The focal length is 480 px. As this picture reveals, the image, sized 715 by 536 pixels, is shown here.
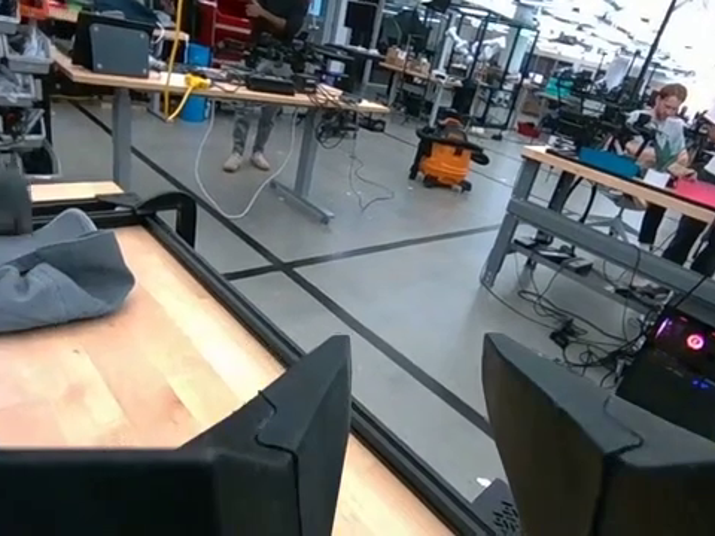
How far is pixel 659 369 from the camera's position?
1925 mm

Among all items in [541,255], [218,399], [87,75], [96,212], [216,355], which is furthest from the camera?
[541,255]

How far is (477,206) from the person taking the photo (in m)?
4.180

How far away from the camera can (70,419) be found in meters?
0.402

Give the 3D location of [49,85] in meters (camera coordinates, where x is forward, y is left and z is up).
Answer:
(1.985, 1.266, 0.752)

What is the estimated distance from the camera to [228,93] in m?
2.343

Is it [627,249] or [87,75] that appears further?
[627,249]

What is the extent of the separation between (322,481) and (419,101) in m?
5.933

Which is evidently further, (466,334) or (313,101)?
(313,101)

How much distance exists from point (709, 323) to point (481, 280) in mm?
1249

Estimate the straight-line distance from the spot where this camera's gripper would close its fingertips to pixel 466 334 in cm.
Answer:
225.5

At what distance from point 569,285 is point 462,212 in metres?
1.228

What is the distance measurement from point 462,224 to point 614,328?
1439mm

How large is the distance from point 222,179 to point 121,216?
9.363ft

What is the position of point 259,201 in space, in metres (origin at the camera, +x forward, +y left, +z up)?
(3.258, 0.656, 0.448)

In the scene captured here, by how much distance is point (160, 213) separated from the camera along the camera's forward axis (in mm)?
777

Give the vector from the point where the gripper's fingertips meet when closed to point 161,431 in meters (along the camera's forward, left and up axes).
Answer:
(0.300, 0.179, -0.120)

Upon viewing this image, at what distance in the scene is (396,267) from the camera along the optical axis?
278.5 cm

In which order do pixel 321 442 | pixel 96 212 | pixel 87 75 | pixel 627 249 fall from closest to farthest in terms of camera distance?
pixel 321 442, pixel 96 212, pixel 87 75, pixel 627 249

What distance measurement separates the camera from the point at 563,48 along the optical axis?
4.862m

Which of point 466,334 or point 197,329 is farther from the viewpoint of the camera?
point 466,334

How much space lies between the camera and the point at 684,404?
187.6 cm

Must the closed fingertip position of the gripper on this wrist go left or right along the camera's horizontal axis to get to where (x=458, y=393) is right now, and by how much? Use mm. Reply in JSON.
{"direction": "right", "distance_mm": 384}

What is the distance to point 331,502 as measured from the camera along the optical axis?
8.3cm

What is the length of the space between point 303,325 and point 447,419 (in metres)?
0.726

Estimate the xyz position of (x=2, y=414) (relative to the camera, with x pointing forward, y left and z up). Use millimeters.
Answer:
(392, 289, -120)

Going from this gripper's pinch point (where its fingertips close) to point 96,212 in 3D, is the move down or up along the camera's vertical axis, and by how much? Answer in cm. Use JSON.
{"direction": "up", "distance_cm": 10.0}
